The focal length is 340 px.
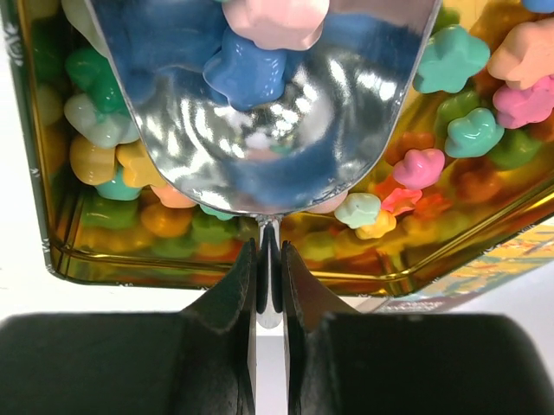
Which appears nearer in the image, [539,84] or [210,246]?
[539,84]

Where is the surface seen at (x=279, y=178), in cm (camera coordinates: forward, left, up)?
(11.2, -0.1, 1.0)

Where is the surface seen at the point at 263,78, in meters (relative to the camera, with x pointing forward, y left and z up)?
(0.090, 0.003, 0.035)

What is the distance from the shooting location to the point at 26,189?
6.28 inches

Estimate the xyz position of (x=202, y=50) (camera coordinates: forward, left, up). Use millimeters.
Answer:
(87, 19, 41)

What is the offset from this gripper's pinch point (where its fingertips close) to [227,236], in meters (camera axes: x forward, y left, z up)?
(0.015, 0.021, 0.007)

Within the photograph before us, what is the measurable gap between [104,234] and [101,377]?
0.382 feet

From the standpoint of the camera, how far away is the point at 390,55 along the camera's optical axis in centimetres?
8.8

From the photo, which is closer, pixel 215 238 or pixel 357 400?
pixel 357 400

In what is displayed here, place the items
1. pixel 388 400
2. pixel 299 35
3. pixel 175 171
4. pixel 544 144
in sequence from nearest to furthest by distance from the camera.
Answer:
pixel 388 400
pixel 299 35
pixel 175 171
pixel 544 144

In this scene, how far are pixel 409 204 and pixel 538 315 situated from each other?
243mm

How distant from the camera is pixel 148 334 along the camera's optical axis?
0.110 ft

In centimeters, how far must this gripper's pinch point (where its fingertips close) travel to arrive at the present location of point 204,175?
5.6

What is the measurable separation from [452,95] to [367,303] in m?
0.205

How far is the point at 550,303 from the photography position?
1.013 ft

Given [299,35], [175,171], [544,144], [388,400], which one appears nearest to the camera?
[388,400]

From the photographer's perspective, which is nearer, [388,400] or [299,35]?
[388,400]

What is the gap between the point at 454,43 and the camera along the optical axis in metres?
0.108

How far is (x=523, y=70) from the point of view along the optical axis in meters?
0.115

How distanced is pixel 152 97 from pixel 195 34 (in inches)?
0.80

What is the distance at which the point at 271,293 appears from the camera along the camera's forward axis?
0.396ft

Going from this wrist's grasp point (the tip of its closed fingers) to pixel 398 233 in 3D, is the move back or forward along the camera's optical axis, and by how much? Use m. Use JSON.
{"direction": "forward", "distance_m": 0.050}

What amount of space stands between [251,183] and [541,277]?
343 mm

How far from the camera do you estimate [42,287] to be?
24.2 cm

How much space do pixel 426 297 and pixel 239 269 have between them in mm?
238

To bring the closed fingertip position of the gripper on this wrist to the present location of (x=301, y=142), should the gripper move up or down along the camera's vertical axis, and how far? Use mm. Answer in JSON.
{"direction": "up", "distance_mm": 42}

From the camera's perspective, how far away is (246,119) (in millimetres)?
100
